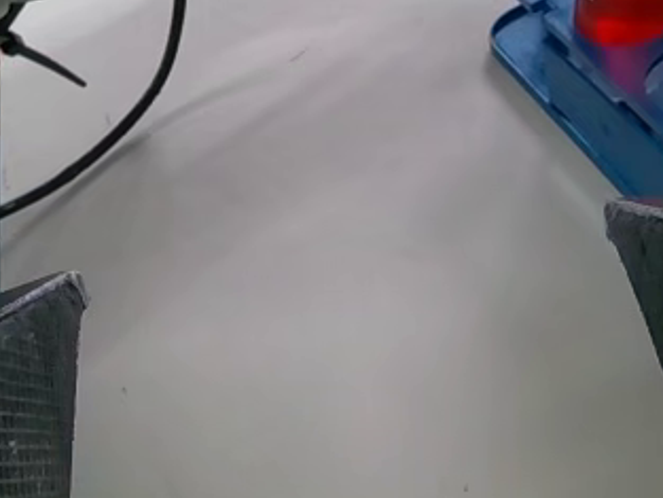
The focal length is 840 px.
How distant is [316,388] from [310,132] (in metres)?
0.11

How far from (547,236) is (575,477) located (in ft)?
0.26

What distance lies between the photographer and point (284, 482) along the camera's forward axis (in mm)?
232

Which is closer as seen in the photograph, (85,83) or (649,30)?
(649,30)

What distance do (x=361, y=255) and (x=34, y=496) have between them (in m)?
0.20

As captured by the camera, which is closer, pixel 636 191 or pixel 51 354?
pixel 51 354

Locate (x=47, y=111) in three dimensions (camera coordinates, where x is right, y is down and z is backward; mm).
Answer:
(-127, -62, -365)

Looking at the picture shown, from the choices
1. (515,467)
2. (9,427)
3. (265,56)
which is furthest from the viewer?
(265,56)

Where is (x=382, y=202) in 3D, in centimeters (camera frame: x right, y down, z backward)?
(1.7, -1.6, -28.8)

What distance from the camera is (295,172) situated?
30.6 cm

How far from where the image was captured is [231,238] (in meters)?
0.29

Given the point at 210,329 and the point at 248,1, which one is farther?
the point at 248,1

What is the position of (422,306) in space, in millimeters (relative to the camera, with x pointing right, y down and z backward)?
(28, 17, -259)

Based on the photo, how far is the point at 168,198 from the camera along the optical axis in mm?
313

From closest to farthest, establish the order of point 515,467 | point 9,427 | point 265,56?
point 9,427 → point 515,467 → point 265,56

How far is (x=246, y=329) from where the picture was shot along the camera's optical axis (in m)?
0.27

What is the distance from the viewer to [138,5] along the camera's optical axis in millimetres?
400

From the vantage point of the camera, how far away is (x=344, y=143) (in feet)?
1.02

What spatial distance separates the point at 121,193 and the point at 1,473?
256mm

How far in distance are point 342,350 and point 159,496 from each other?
6.8 cm

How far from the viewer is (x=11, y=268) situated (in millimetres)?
305

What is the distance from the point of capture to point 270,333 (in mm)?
264

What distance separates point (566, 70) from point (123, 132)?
17.7 cm
